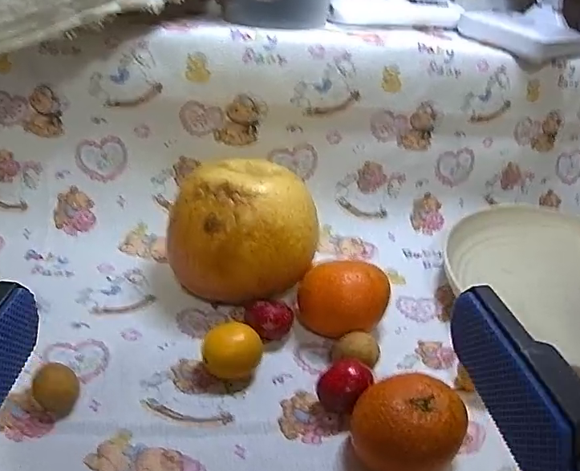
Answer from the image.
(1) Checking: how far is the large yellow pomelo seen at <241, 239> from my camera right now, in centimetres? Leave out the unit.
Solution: 24.9
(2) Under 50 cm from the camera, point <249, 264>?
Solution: Yes.
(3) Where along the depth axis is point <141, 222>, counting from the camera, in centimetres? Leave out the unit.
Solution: 33.2
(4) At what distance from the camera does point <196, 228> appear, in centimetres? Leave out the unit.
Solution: 25.3
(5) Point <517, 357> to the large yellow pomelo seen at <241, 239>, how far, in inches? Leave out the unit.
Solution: 7.1
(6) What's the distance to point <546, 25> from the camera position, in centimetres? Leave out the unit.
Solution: 36.8
